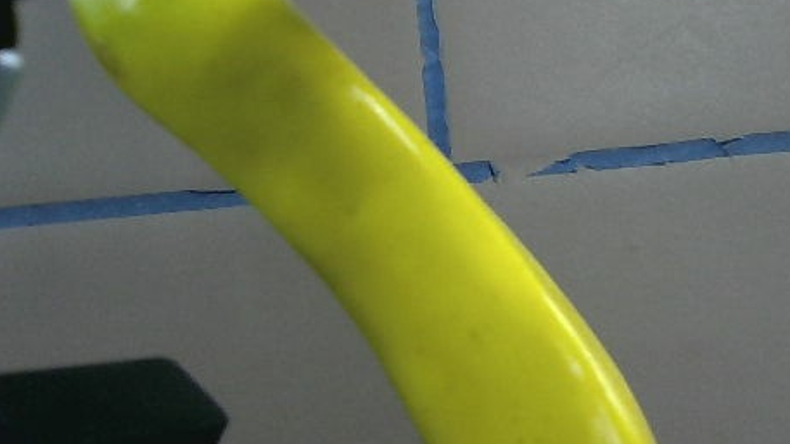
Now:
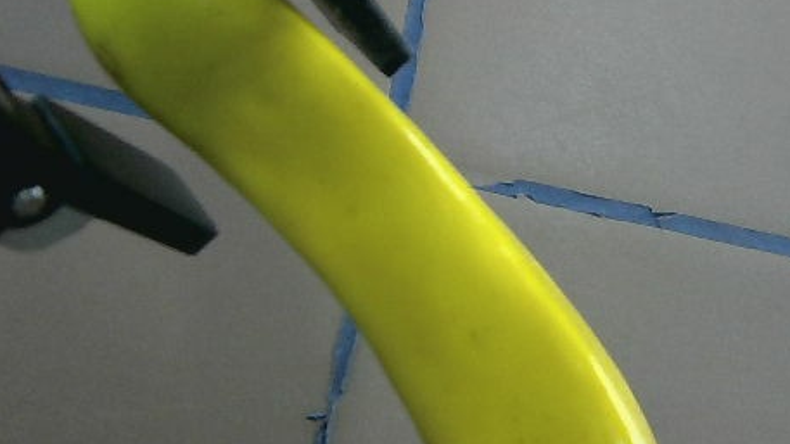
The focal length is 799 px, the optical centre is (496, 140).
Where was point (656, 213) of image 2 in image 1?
[720, 142]
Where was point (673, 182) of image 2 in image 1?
[730, 104]
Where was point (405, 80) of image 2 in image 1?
[437, 89]
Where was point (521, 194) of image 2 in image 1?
[580, 167]
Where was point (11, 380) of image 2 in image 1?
out of view
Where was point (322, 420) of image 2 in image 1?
hidden
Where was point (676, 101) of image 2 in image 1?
[712, 17]
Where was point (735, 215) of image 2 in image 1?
out of view
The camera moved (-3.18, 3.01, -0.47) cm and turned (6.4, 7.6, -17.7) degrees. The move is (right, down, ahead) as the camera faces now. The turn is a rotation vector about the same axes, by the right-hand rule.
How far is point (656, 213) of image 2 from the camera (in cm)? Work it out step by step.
Same point in image 1: (720, 142)
Lens distortion: small
With the camera's turn undone = (720, 142) rotated by (-6.4, -7.6, 17.7) degrees = (588, 280)
Disparity in x = 588 - 656 = -68 px
Pixels from centre = 588 - 496 = 92 px
Depth = (focal length × move right - pixels from centre × move ahead) / disparity = (799 × (-3.18) - 92 × (-0.47)) / (-68) = (-2540.82 - (-43.24)) / (-68) = -2497.58 / (-68) = 36.7 cm
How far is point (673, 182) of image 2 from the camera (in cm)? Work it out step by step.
Same point in image 1: (730, 104)
Lens distortion: small
With the camera's turn undone = (730, 104) rotated by (-6.4, -7.6, 17.7) degrees = (607, 247)
Disparity in x = 607 - 673 = -66 px
Pixels from centre = 607 - 496 = 111 px
Depth = (focal length × move right - pixels from centre × move ahead) / disparity = (799 × (-3.18) - 111 × (-0.47)) / (-66) = (-2540.82 - (-52.17)) / (-66) = -2488.65 / (-66) = 37.7 cm
